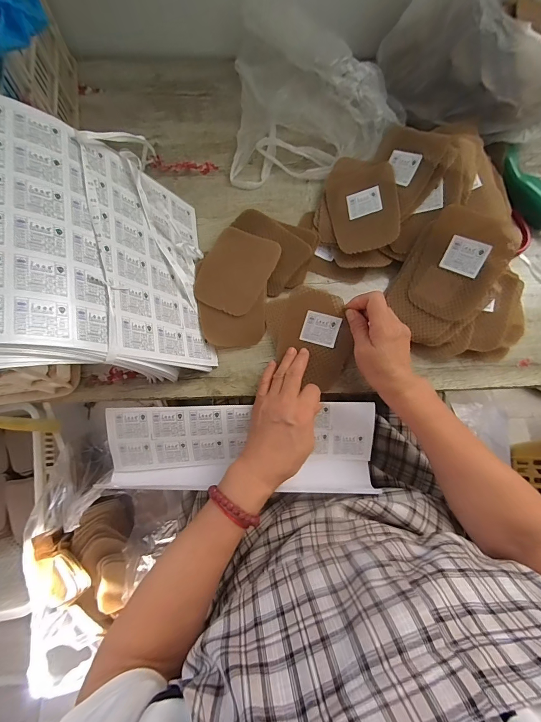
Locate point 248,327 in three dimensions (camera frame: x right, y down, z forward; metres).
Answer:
(-0.030, -0.046, 0.455)

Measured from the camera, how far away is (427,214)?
0.434 meters

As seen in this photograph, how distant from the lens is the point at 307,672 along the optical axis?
0.624ft

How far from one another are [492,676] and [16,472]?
979 mm

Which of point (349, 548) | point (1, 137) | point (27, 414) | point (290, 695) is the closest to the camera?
point (290, 695)

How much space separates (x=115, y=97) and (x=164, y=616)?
0.758 meters

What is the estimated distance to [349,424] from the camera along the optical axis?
0.417 m

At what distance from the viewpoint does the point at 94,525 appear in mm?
681

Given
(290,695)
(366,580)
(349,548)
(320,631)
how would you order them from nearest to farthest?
(290,695)
(320,631)
(366,580)
(349,548)

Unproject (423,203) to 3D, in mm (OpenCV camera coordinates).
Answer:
(207, -213, 446)

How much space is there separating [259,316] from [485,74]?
44.2 cm

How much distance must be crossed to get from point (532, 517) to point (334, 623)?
24.6cm

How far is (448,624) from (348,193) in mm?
500

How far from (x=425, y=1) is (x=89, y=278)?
22.98 inches

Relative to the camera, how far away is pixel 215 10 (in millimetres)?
625

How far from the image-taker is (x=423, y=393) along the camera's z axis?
1.252ft

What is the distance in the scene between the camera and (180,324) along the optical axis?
41.4cm

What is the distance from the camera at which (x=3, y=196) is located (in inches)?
11.51

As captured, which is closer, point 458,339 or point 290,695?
point 290,695

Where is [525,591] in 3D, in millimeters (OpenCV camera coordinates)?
(184, 166, 238)

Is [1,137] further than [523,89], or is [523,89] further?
[523,89]

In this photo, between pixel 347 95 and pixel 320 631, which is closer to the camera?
pixel 320 631

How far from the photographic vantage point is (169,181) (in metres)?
0.529
